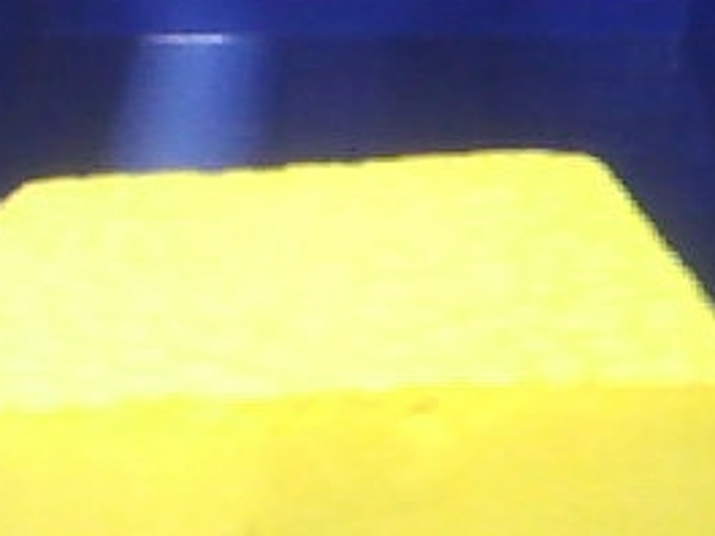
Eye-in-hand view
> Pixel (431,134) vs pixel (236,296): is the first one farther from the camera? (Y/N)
Y
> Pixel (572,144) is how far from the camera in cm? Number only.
58.7
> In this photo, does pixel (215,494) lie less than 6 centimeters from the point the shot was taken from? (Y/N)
N
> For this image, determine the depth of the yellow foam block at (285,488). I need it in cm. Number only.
7.5
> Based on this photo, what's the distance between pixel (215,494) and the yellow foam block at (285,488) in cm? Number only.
0.4
